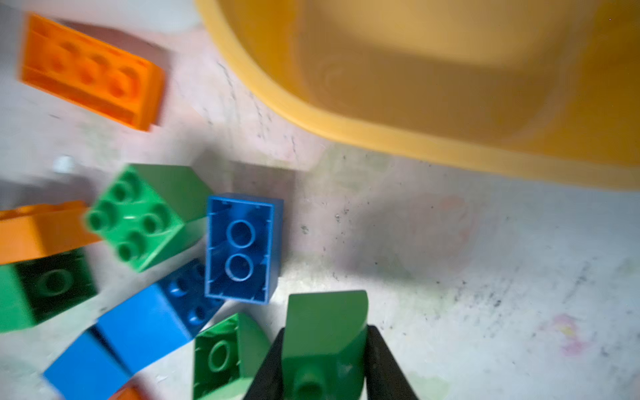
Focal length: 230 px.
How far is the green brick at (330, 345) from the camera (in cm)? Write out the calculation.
Physical span ~ 2.8 cm
Edge pixels: (282, 345), (365, 345)
Apparent span = 365 - 282 = 83 px
Depth = focal length * physical span / apparent span = 230 * 2.8 / 83 = 7.8 cm
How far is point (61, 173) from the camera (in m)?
0.133
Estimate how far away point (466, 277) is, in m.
0.128
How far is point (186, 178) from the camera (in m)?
0.117
